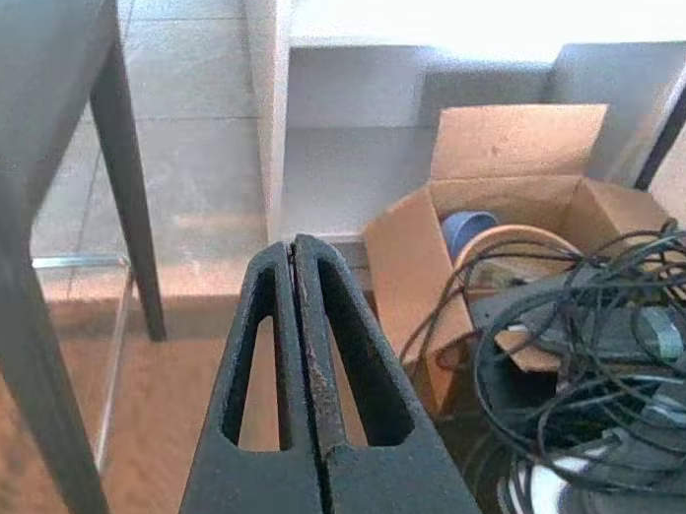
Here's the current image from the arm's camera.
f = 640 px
With point (120, 458) as zero, what's the depth of point (620, 152)? (Unit: mm) Return JSON.

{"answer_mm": 202}

Can you estimate how far point (620, 152) is from the open cardboard box at (497, 191)? (Unit: mm) Return JSON.

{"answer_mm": 199}

Camera-to-open cardboard box at (497, 191) range? (Unit: mm) Return JSON.

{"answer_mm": 1018}

Which is nearer to us in this shot, point (591, 113) or point (453, 69)? Return JSON.

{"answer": "point (591, 113)"}

What is the distance between the camera and point (188, 198)? (Unit: mm) Return JSON.

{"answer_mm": 1277}

